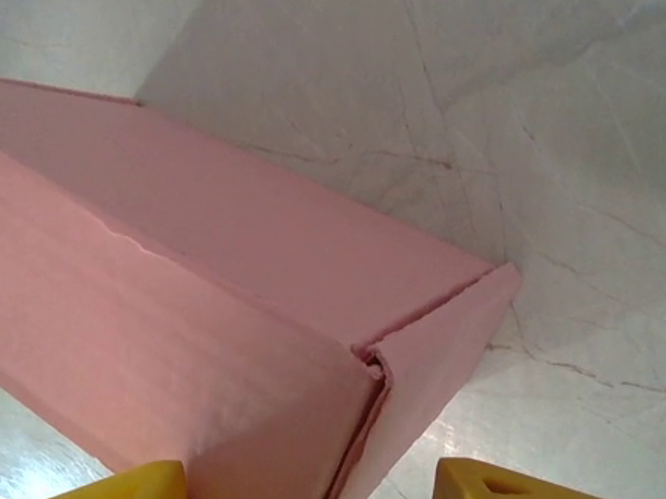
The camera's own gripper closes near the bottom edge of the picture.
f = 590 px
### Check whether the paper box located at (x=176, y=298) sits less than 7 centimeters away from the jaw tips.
Yes.

